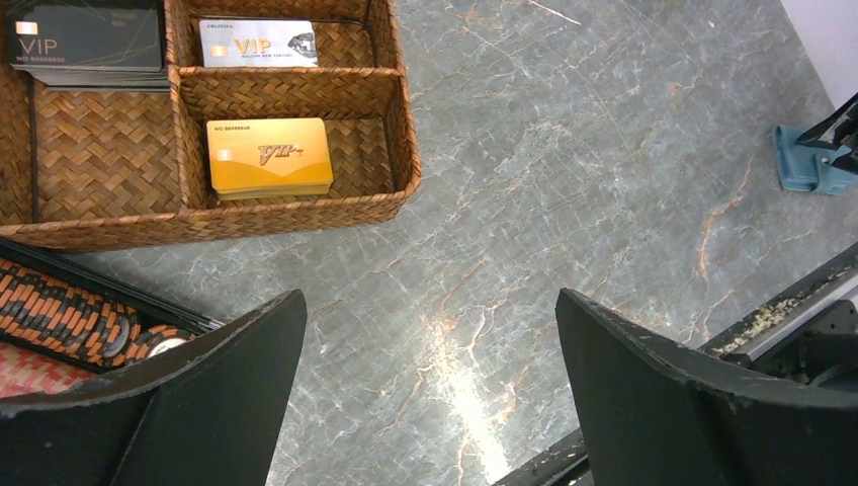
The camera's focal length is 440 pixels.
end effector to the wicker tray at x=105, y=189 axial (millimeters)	151
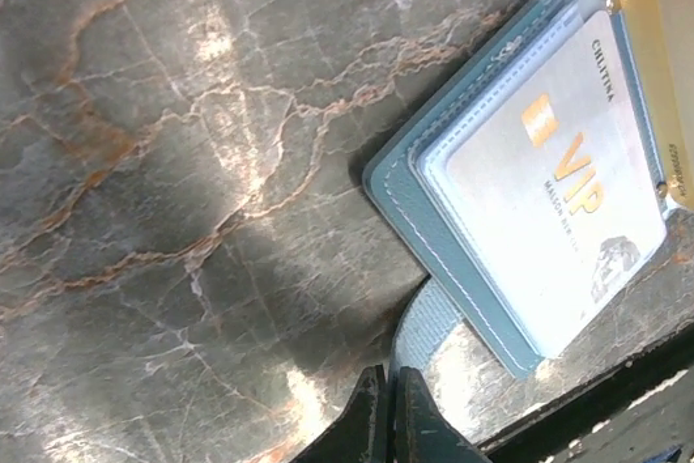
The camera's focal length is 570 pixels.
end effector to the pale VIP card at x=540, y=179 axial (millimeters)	39
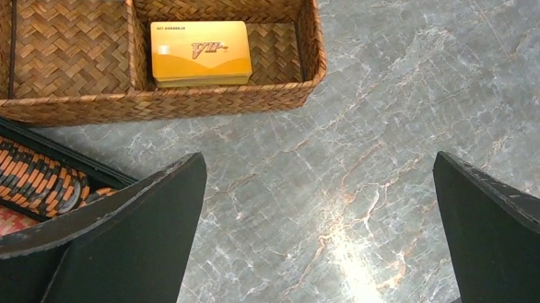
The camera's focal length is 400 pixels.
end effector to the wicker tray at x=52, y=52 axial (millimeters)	183
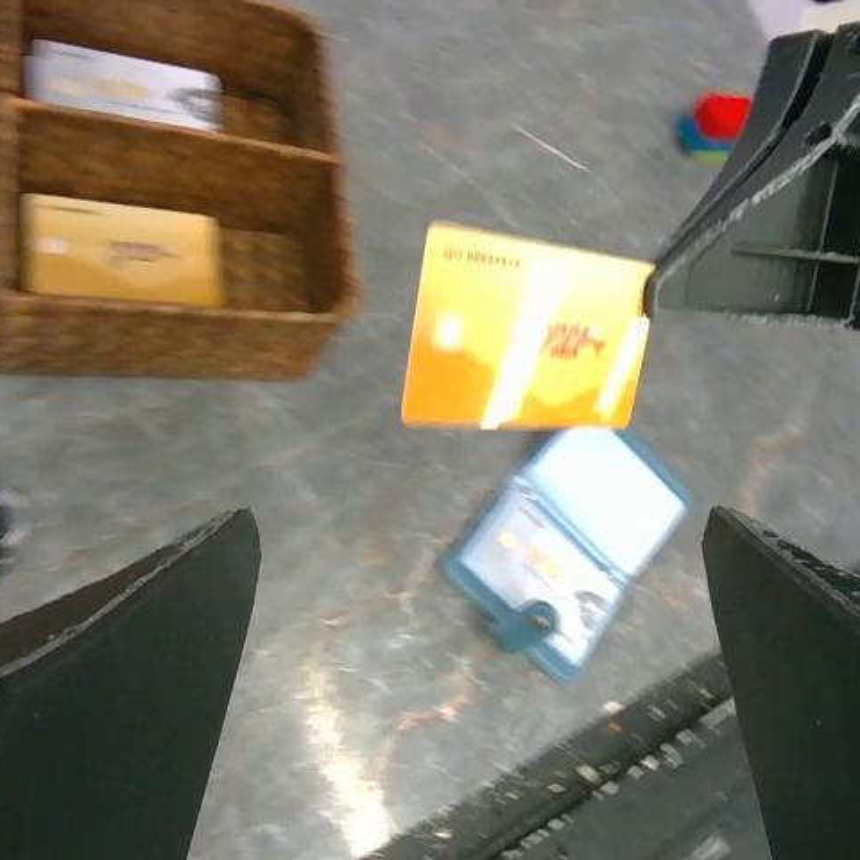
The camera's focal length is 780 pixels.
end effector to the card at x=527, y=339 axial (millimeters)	85
